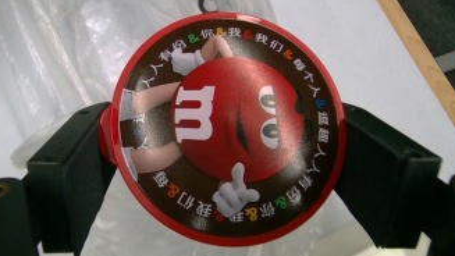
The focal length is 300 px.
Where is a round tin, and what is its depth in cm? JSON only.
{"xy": [228, 131], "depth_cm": 8.1}
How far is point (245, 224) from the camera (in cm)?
7.8
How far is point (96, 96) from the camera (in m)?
0.262
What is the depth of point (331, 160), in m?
0.081
